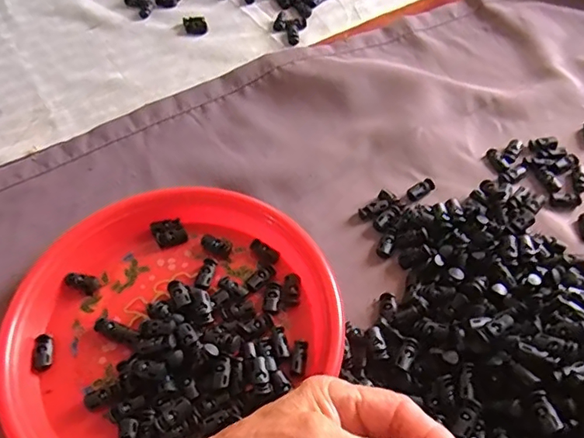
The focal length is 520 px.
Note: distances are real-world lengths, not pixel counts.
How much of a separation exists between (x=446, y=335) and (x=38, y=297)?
328 millimetres

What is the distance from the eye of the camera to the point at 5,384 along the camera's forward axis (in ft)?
1.271

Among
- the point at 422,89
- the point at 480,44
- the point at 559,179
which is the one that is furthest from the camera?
the point at 480,44

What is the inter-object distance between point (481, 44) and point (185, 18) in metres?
0.369

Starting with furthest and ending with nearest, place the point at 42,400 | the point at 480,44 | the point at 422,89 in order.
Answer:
the point at 480,44 > the point at 422,89 > the point at 42,400

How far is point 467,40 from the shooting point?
0.635 metres

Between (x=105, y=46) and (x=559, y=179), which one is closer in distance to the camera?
(x=559, y=179)

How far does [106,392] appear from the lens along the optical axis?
15.14 inches

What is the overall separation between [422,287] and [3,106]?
1.633 feet

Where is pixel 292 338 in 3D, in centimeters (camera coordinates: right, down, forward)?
(0.0, 9.5, 40.7)

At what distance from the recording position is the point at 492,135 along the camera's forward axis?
1.762 ft

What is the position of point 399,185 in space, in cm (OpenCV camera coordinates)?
(10.5, -3.2, 50.5)

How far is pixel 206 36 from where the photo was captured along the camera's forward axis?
0.644m

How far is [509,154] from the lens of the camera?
521 millimetres

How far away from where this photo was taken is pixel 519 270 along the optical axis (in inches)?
16.61

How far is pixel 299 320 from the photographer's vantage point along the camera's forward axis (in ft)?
1.371

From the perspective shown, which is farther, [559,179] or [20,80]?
[20,80]

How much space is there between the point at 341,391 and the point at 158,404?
0.182 meters

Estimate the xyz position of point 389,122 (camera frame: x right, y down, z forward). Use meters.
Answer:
(0.101, -0.100, 0.535)

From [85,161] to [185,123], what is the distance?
0.363 feet

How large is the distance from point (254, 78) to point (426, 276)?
0.299 metres

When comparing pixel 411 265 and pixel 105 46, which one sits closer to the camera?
pixel 411 265

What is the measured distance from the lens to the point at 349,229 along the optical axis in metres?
0.479
